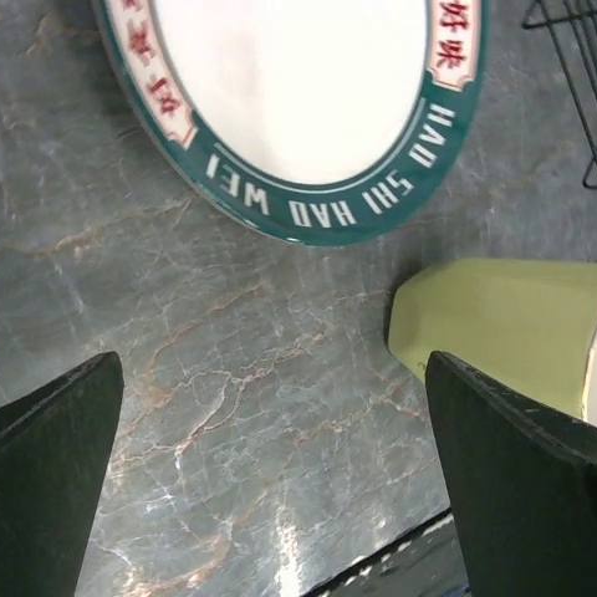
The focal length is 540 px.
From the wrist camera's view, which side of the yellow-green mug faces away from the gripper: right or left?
right
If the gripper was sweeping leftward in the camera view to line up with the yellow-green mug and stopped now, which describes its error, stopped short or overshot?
overshot
